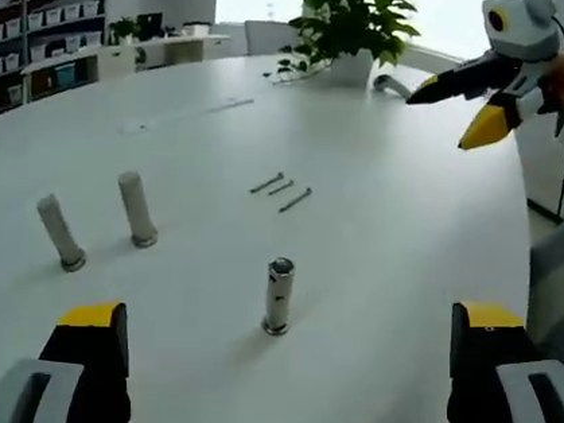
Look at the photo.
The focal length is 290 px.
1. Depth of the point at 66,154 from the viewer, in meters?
Roughly 0.350 m.
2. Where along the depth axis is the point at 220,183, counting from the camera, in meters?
Roughly 0.318 m.
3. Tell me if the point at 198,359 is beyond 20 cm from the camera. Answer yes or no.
No.
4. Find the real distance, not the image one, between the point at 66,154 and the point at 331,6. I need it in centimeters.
Roughly 84.8 cm.
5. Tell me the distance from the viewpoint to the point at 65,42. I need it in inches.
Roughly 117.8 in.
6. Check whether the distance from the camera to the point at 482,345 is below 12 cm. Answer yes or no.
Yes.
